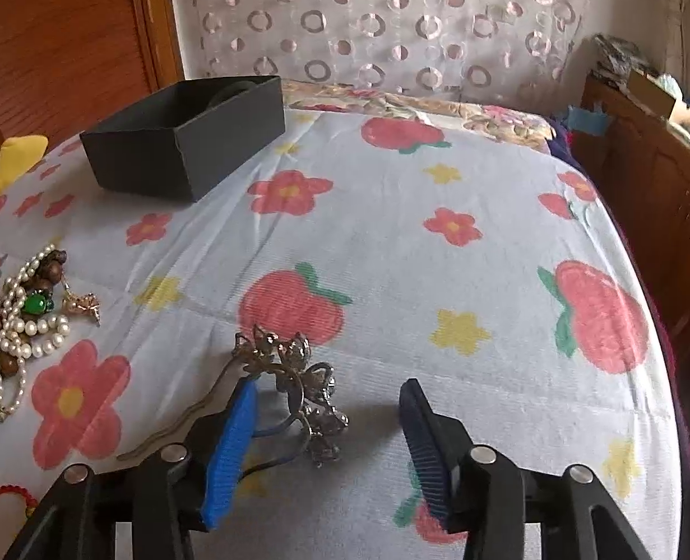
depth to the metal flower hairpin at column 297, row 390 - 11.7 centimeters.
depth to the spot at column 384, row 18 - 150.8 centimeters.
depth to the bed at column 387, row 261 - 18.0 centimeters.
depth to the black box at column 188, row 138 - 18.7 centimeters.
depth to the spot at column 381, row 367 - 13.7 centimeters.
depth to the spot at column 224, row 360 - 13.8 centimeters.
